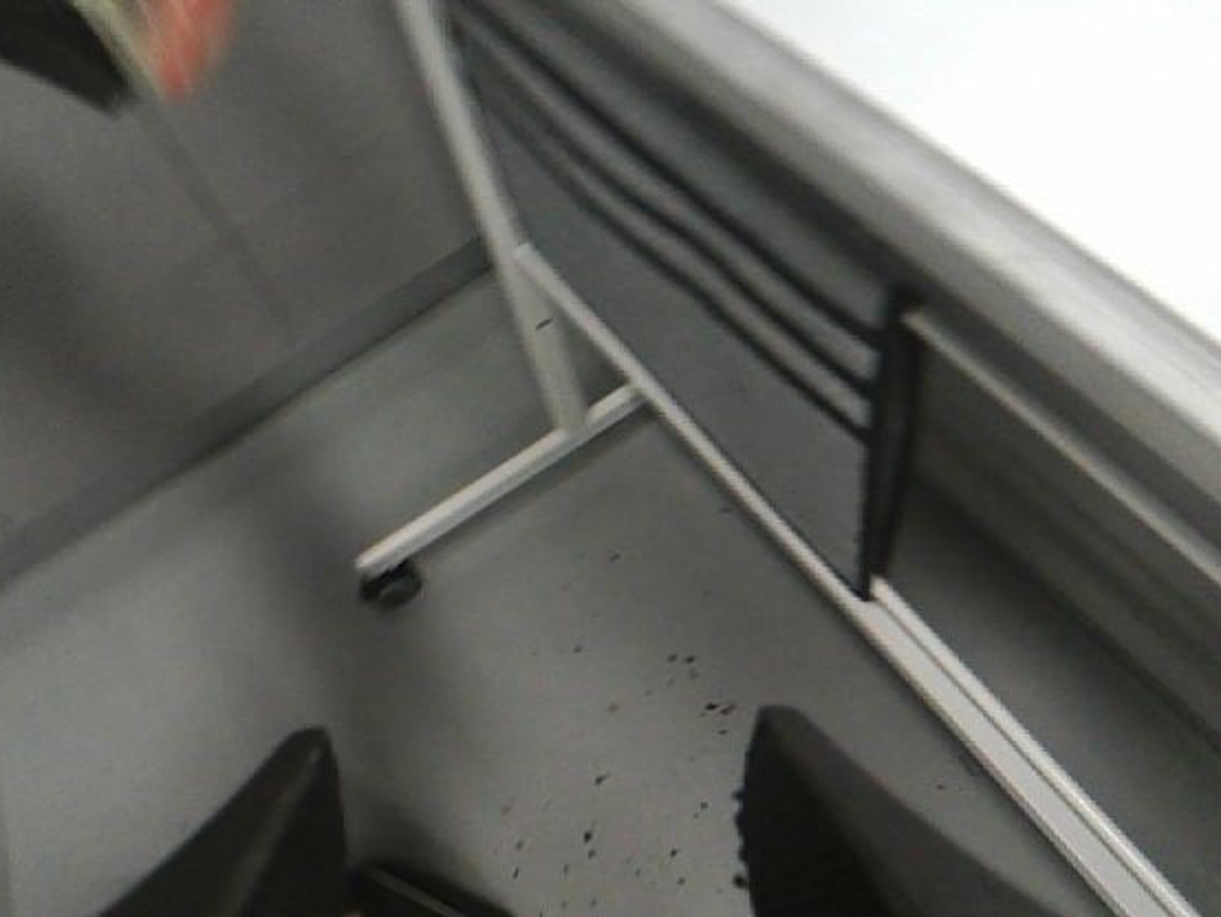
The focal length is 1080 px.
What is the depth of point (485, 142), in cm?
75.4
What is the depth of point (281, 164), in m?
1.05
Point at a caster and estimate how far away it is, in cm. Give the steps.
Location: (391, 589)
Opposite edges: (362, 601), (419, 577)
Size in pixels = sqrt((419 - 362)**2 + (601 - 577)**2) = 62 px
Real size ~ 6.9 cm
Depth = focal length * real size / size in pixels = 1080 * 6.9 / 62 = 120.2 cm
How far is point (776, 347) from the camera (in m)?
0.53
